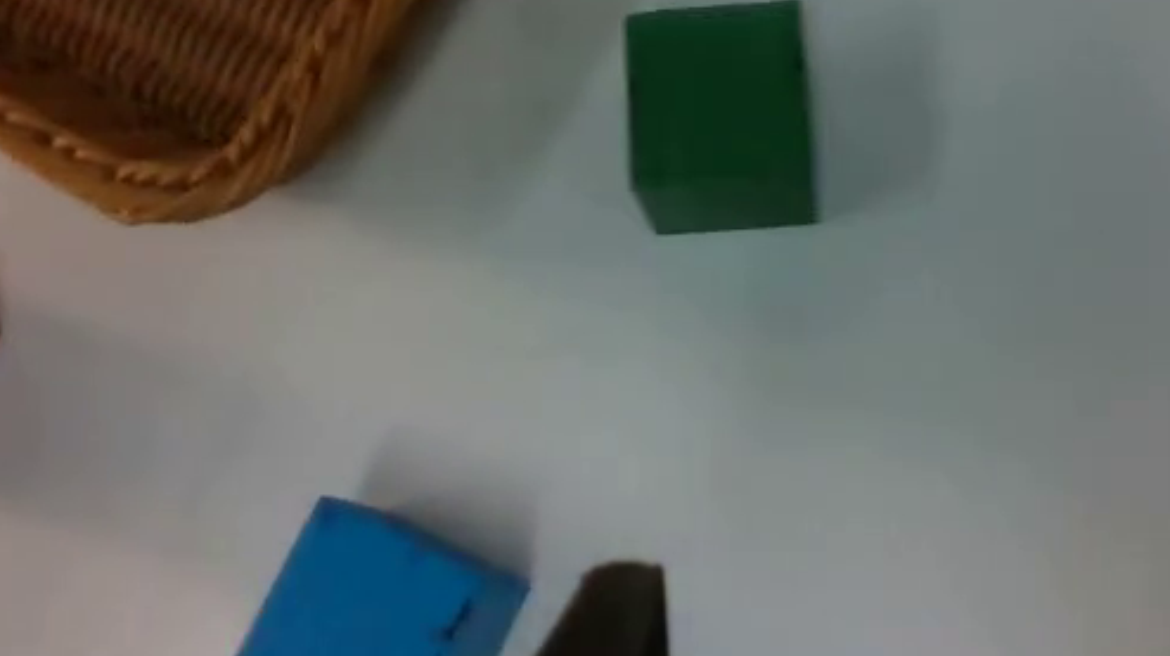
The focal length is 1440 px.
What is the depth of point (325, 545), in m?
0.363
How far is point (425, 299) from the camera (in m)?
0.430
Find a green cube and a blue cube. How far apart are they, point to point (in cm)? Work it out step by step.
Green cube: pixel (721, 119), depth ~ 38.3 cm
Blue cube: pixel (380, 628), depth ~ 35.6 cm
Offset in the image plane ~ 15.3 cm
Depth offset = 38.3 - 35.6 = 2.7 cm
Total distance = sqrt(offset in the image plane**2 + depth offset**2) = sqrt(15.3**2 + 2.7**2) = 15.5 cm
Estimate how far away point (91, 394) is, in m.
0.433
